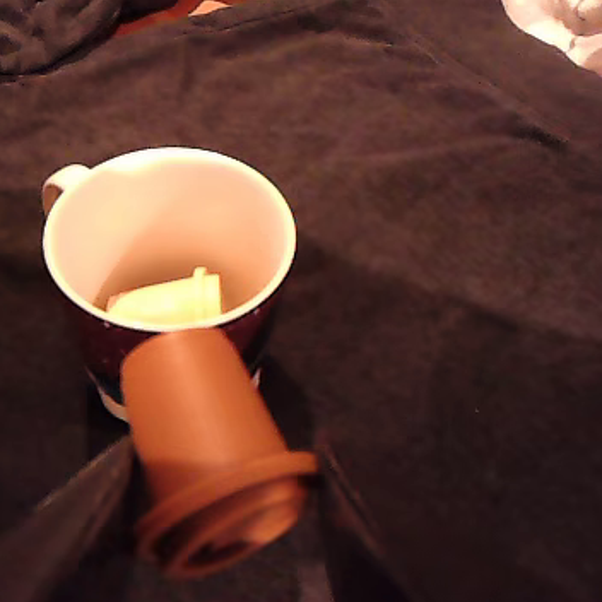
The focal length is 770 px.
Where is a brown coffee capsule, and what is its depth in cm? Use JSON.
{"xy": [224, 476], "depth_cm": 11.0}
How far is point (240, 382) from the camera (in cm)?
12.8
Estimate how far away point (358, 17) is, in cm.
44.9
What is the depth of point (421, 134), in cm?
39.2
